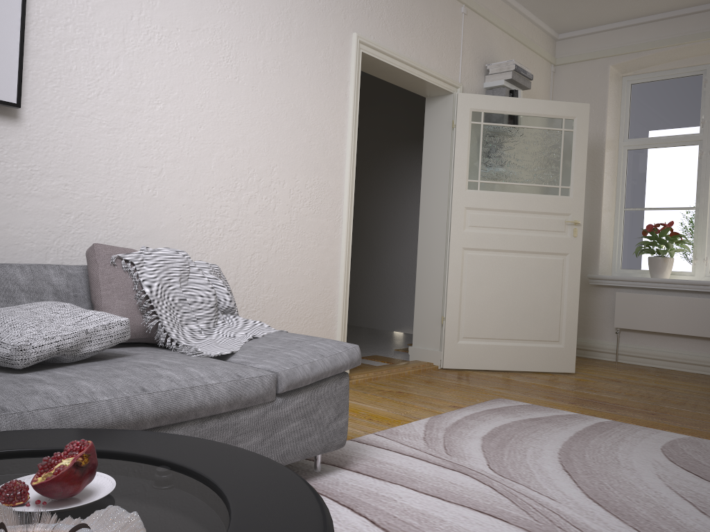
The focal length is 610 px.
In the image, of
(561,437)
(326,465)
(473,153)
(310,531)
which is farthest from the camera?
(473,153)

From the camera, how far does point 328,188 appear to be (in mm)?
3817

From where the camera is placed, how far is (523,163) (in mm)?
4861

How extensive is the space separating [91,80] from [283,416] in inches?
67.6

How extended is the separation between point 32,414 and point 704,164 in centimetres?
583

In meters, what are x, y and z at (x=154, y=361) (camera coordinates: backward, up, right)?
(-1.96, -0.30, -0.72)

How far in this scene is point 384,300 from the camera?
758 cm

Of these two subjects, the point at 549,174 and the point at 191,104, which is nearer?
the point at 191,104

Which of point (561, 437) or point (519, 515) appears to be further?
point (561, 437)

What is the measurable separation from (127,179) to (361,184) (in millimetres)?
5183

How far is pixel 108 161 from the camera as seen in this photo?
2739 mm

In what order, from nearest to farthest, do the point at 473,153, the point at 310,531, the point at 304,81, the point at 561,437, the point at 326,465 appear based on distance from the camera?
the point at 310,531, the point at 326,465, the point at 561,437, the point at 304,81, the point at 473,153

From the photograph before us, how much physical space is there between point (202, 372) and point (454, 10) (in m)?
3.89

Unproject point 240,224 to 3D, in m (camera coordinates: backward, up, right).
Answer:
(-3.31, 0.23, -0.75)

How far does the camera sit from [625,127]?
616 centimetres

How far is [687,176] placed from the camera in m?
5.81

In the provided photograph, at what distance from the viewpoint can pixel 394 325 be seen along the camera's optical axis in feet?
24.5

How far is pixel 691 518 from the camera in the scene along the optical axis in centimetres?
206

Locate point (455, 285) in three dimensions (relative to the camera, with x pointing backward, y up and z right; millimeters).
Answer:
(-4797, -144, 596)

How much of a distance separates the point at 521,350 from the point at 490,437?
203 centimetres

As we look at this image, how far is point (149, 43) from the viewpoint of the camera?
2.86 meters

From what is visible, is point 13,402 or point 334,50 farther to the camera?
point 334,50

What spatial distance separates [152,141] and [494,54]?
3411 millimetres
